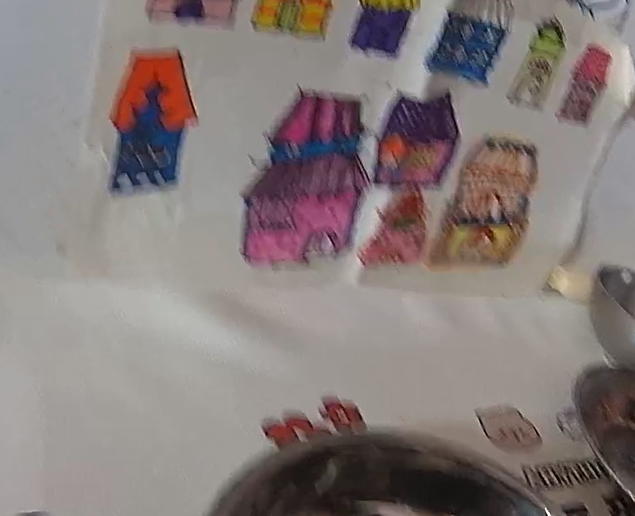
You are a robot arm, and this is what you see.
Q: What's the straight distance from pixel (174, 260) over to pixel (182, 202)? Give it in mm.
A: Looks like 37 mm.
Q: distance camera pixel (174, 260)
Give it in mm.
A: The camera is 358 mm from pixel (174, 260).
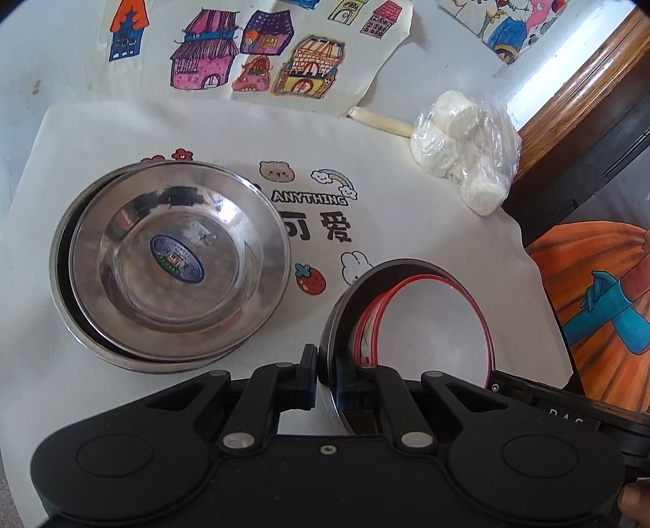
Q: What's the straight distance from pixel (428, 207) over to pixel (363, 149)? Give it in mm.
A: Looks like 124 mm.
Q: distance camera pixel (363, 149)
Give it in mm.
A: The camera is 401 mm from pixel (363, 149).
